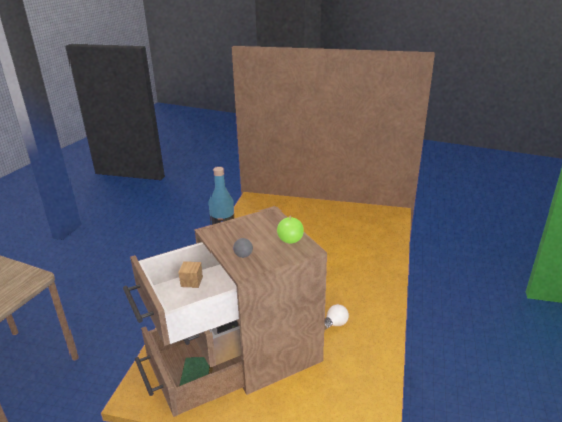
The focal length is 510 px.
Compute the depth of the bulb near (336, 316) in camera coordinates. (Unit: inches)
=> 52.6in
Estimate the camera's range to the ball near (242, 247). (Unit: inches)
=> 42.0in
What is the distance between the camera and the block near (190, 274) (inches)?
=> 45.3in
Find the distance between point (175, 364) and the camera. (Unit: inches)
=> 49.0in
